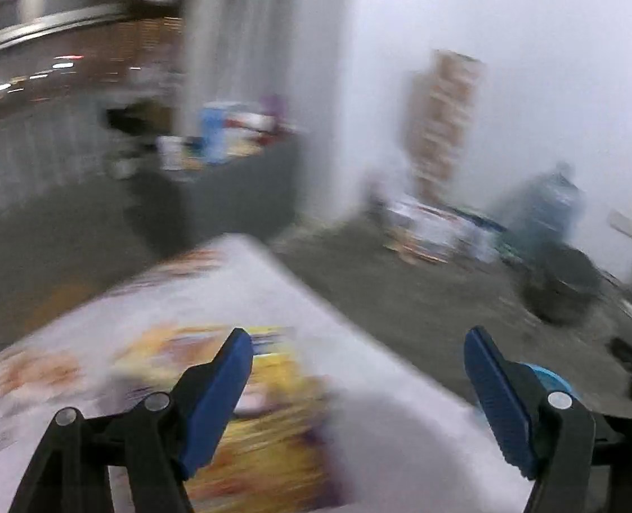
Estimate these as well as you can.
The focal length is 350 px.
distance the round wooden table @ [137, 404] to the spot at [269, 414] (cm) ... Round wooden table not found.
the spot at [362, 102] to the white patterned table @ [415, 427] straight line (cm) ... 132.7
